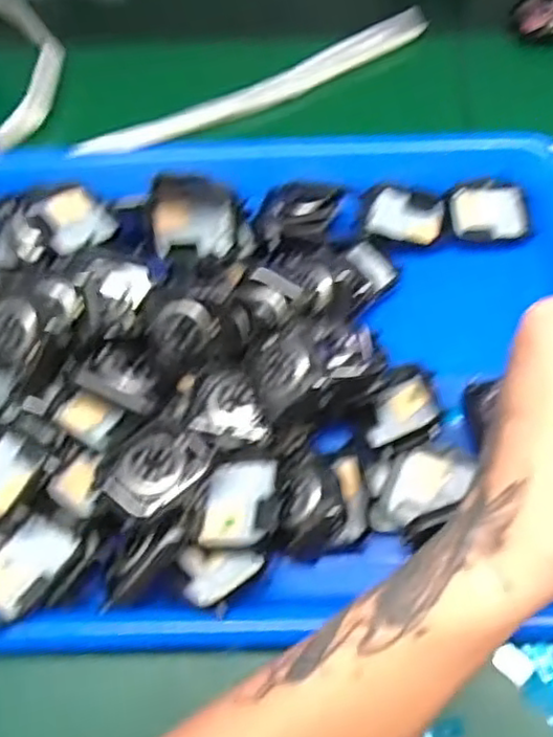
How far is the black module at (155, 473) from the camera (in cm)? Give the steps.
Endpoints: (113, 506), (195, 433)
Real size ≈ 4.6 cm
Apparent size = sqrt((195 - 113)^2 + (506 - 433)^2) = 110 px
Focal length ≈ 680 px
Distance = focal length * real size / apparent size = 680 * 4.6 / 110 = 28.4 cm
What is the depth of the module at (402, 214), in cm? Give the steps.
Endpoints: (361, 205), (444, 225)
Real size ≈ 4.5 cm
Apparent size = sqrt((444 - 361)^2 + (225 - 205)^2) = 85 px
Distance = focal length * real size / apparent size = 680 * 4.5 / 85 = 36.0 cm
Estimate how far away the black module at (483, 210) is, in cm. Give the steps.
Endpoints: (447, 210), (528, 210)
Real size ≈ 4.3 cm
Apparent size = 528 - 447 = 81 px
Distance = focal length * real size / apparent size = 680 * 4.3 / 81 = 36.1 cm
